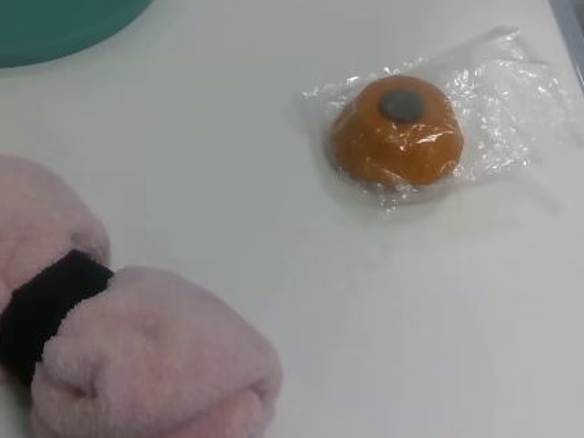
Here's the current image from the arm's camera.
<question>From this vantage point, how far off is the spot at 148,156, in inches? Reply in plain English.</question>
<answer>The camera sees the spot at 148,156 at a depth of 17.9 inches.</answer>
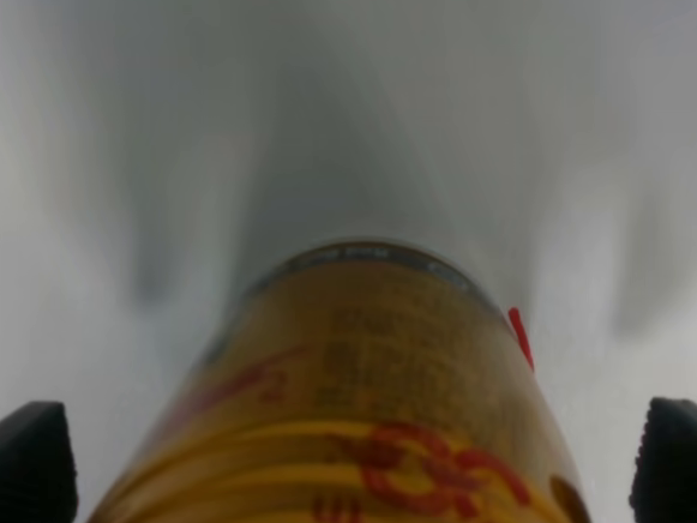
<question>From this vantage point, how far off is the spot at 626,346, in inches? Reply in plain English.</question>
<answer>The camera sees the spot at 626,346 at a depth of 5.6 inches.</answer>
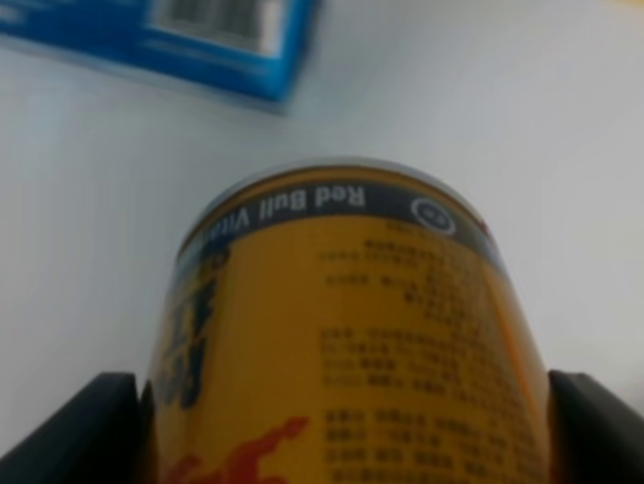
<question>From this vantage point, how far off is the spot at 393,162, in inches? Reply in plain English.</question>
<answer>The camera sees the spot at 393,162 at a depth of 10.0 inches.</answer>
